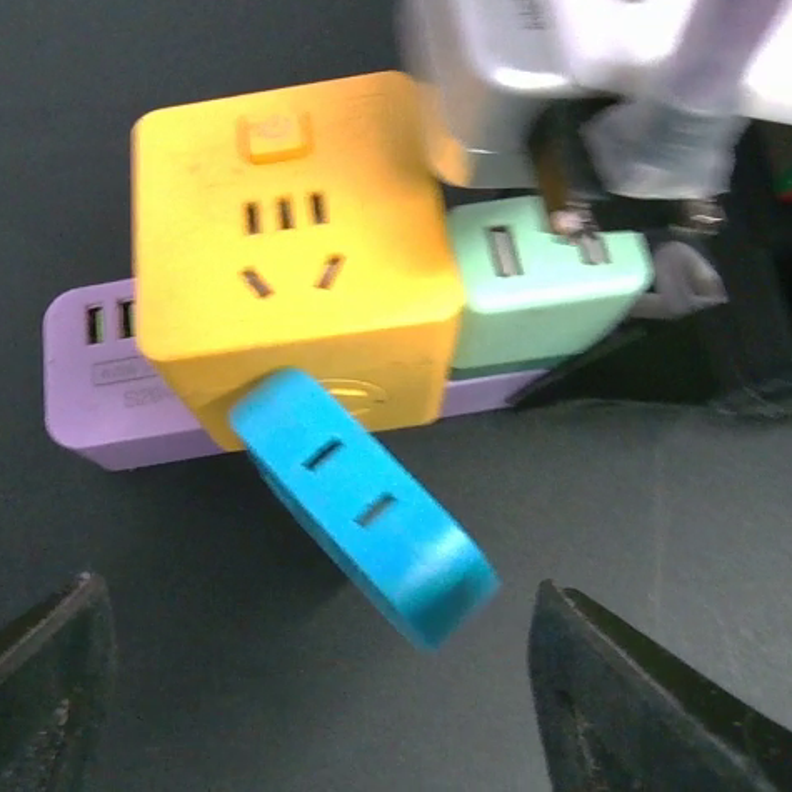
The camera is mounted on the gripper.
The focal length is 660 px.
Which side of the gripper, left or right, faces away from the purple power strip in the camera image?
right
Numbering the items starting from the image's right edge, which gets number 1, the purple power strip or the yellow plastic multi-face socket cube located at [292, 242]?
the yellow plastic multi-face socket cube
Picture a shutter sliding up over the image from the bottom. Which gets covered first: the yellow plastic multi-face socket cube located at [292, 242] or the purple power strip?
the purple power strip
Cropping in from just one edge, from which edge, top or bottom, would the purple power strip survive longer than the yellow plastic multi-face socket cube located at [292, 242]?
top
